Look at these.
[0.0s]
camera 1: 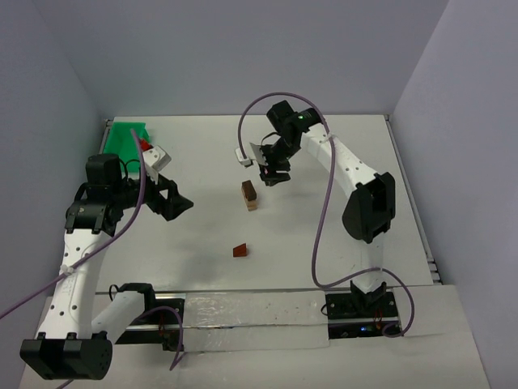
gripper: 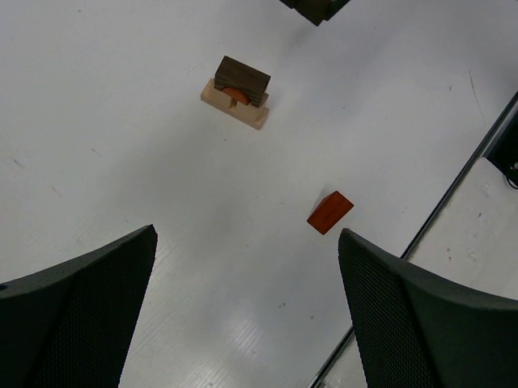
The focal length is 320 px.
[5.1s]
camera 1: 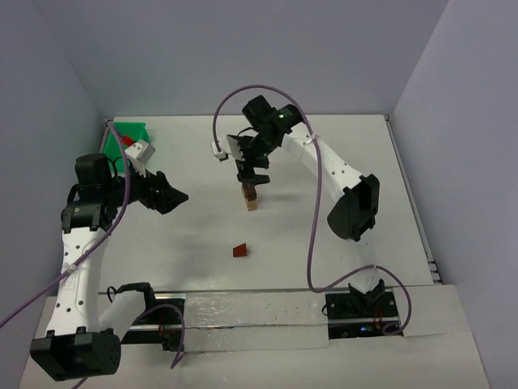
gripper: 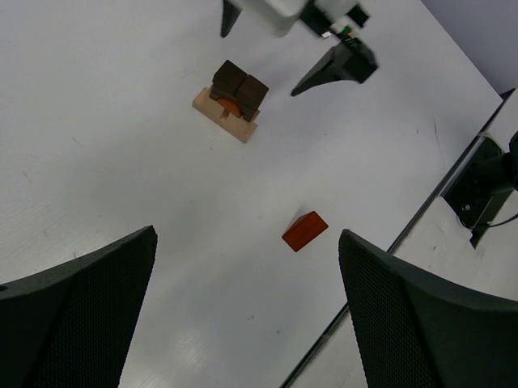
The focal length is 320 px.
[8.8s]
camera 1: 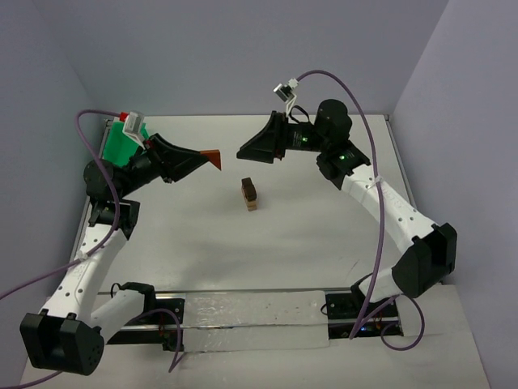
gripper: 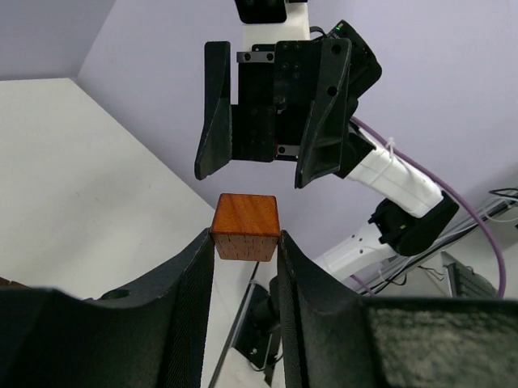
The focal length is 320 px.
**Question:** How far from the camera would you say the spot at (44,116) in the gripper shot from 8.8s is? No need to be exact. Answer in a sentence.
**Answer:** The spot at (44,116) in the gripper shot from 8.8s sits about 0.69 meters away.

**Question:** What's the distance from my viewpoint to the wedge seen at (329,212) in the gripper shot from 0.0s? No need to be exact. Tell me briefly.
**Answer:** I'd say 0.40 meters.

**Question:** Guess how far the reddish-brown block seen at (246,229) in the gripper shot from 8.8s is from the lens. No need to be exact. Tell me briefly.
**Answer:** About 0.14 meters from the camera.

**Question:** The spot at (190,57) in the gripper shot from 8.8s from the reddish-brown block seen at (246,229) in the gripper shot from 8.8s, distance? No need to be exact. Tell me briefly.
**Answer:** They're about 0.76 meters apart.

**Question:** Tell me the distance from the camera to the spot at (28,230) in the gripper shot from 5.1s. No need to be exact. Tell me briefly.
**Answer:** It's about 0.34 meters away.

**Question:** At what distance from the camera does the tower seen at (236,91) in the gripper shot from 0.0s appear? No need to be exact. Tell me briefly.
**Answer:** Roughly 0.37 meters.

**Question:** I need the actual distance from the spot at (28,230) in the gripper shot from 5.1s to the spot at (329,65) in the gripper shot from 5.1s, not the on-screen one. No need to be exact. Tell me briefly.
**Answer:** I get 0.35 meters.

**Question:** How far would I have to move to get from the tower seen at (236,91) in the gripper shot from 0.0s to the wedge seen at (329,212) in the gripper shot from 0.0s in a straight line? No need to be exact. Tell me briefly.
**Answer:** ~0.19 meters

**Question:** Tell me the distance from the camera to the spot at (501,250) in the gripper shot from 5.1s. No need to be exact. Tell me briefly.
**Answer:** Its depth is about 0.57 meters.

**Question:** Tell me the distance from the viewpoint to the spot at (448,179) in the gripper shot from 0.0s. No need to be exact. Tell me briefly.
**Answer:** Around 0.47 meters.

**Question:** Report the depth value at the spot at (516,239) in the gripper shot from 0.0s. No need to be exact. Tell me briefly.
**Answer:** Roughly 0.47 meters.

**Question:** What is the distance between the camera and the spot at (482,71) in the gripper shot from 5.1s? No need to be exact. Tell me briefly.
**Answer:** 0.72 meters or so.

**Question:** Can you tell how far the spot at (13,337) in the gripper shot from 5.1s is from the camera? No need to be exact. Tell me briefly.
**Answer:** Around 0.06 meters.

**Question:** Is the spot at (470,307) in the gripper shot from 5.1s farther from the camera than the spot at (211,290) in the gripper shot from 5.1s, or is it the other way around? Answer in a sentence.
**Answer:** The spot at (211,290) in the gripper shot from 5.1s is further.

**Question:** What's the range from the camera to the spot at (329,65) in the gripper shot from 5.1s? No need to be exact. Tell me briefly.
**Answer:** About 0.26 meters.

